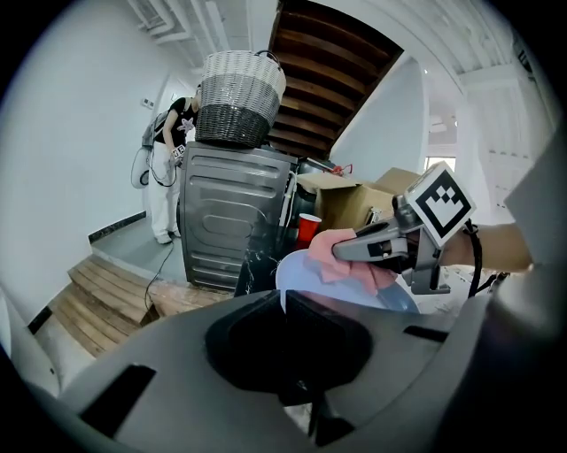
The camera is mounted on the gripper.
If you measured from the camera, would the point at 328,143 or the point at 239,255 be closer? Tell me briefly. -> Closer: the point at 239,255
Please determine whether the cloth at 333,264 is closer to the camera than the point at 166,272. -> Yes.
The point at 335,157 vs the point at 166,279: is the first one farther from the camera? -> Yes.
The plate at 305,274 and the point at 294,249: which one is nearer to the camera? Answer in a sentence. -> The plate at 305,274 is in front.
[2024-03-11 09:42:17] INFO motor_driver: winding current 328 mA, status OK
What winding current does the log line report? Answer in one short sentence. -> The log line reports a winding current of 328 mA.
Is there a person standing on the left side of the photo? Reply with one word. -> Yes
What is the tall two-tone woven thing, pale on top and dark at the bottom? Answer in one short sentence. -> It is a wicker-style basket.
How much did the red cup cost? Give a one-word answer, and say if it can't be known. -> Unknown
